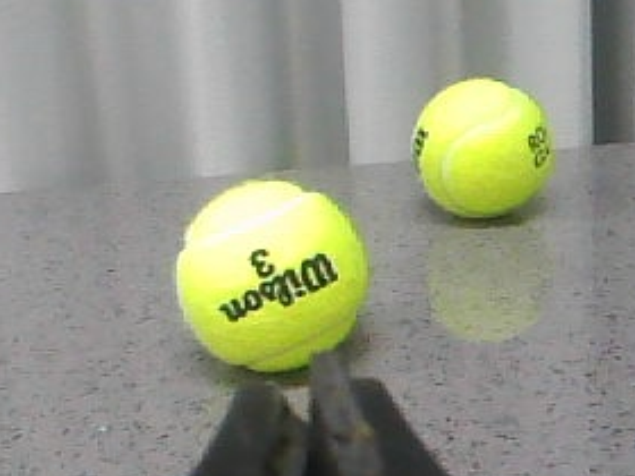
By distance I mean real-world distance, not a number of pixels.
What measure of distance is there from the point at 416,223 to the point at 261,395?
0.448 meters

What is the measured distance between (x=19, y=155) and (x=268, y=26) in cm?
17.0

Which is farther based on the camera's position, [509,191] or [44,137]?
[44,137]

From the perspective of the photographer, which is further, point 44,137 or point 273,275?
point 44,137

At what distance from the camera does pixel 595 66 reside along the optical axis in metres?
0.681

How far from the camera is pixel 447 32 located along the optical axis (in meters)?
0.665

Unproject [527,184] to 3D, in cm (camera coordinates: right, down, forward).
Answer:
(10.0, -2.6, 53.2)

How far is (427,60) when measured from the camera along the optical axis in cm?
66.1

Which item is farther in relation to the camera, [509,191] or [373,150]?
[373,150]

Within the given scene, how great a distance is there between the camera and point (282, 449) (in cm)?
10.1

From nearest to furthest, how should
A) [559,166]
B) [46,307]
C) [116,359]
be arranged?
[116,359], [46,307], [559,166]

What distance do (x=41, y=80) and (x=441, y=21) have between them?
24.1 centimetres

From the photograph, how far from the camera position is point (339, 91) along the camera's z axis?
0.671 meters

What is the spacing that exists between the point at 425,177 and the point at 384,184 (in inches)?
3.46

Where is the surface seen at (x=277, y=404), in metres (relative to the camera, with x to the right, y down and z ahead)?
(-0.004, 0.017, 0.111)

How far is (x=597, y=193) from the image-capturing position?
0.577 m

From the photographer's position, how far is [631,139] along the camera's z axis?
0.685 metres

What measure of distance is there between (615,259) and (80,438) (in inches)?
9.62

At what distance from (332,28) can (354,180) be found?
0.305 feet

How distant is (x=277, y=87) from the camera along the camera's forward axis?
0.671m

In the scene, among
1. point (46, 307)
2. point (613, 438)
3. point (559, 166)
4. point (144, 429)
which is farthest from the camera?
point (559, 166)

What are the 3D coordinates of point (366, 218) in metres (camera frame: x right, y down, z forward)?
(0.025, -0.010, 0.573)

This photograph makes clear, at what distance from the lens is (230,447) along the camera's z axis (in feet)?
0.329
